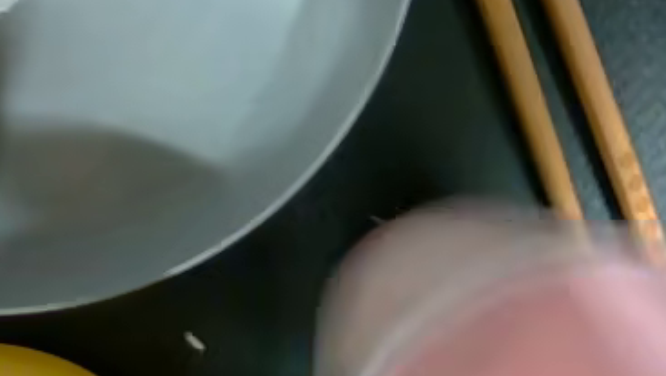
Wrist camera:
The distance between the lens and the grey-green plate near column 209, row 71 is 5.8 inches.
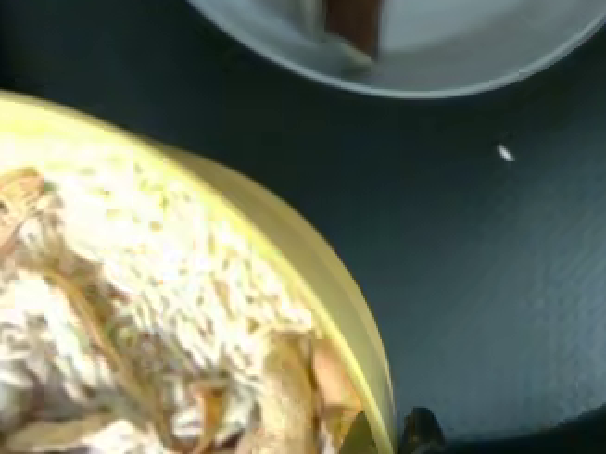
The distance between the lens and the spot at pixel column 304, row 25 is 7.9 inches.
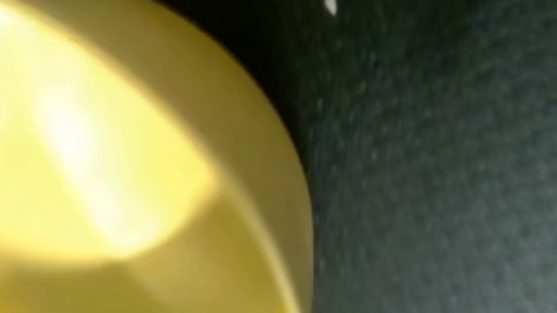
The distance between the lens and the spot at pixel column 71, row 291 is 6.6 inches.
